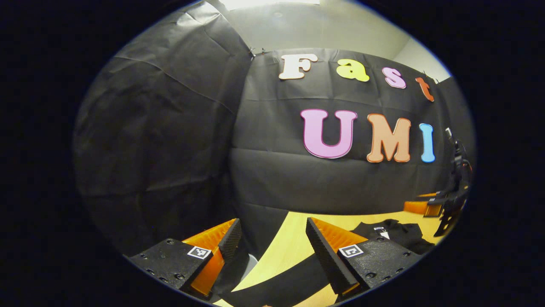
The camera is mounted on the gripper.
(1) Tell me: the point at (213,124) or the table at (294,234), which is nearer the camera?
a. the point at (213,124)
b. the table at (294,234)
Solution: b.
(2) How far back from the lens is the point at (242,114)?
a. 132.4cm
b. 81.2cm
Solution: b.
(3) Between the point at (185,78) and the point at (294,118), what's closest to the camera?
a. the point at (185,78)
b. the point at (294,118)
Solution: a.
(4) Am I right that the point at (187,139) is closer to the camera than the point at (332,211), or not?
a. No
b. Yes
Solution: b.
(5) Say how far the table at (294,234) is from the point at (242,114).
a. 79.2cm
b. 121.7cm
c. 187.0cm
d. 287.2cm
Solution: a.
